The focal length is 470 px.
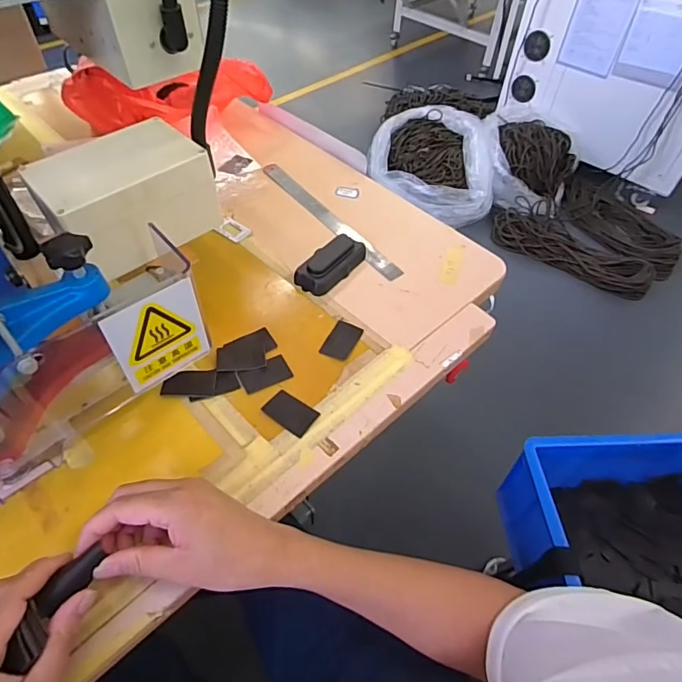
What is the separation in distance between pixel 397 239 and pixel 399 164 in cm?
151.4

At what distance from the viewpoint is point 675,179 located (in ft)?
6.463

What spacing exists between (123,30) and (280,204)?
0.292 m

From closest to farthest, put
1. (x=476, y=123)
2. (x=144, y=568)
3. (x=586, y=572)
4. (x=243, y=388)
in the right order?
(x=144, y=568) → (x=243, y=388) → (x=586, y=572) → (x=476, y=123)

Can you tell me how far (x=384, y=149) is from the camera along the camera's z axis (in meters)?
2.110

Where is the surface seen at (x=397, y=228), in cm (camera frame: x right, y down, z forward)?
(8.5, -17.0, 71.7)

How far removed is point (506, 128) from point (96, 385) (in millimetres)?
2052

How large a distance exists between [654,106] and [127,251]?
7.031ft

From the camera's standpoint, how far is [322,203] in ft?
2.422

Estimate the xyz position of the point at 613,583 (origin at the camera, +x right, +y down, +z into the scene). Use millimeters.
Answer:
(382, 340, 664)

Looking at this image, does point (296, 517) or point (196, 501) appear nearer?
point (196, 501)

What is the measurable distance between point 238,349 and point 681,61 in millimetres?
2058

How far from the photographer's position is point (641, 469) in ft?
2.591

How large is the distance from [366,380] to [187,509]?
24.0 cm

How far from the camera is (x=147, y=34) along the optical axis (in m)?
0.515

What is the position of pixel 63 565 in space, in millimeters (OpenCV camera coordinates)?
(-214, 173, 365)

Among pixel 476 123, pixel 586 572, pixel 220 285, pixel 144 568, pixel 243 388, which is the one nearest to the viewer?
pixel 144 568

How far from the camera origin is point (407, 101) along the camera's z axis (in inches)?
90.54

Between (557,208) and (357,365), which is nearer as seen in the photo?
(357,365)

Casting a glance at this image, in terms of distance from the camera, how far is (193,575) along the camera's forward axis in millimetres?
358

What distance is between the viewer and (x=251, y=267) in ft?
2.084

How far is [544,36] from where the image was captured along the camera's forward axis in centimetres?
195.6

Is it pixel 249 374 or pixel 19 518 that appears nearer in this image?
pixel 19 518
